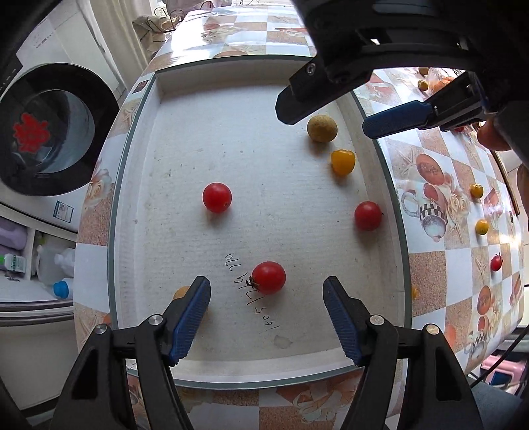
> The gripper's maximum opening is 2 in. Is the red cherry tomato located at (x=215, y=196) too wide to go between the fingers?
Nope.
> Would a person carrying the red cherry tomato located at (x=215, y=196) over to the yellow tomato located at (x=342, y=158) have to move it toward the right or the left side of the photo?
right
> The tray located at (x=206, y=124) stays where it is. Does the yellow tomato located at (x=342, y=158) need to be moved left or right to reach it?
left
> If someone slid the tray located at (x=206, y=124) over to the red cherry tomato located at (x=215, y=196), would it travel up or down in the frame?
down
